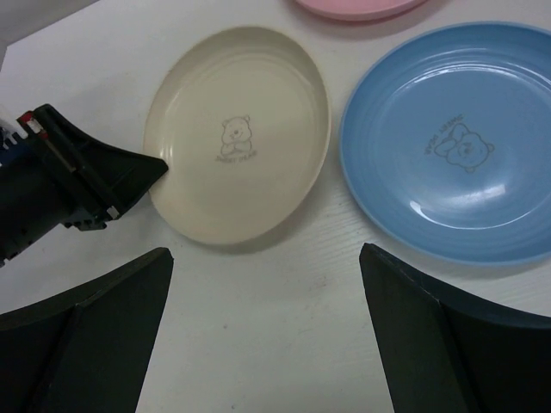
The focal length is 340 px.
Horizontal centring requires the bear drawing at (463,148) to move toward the left.
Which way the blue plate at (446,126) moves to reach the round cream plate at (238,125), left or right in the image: left.
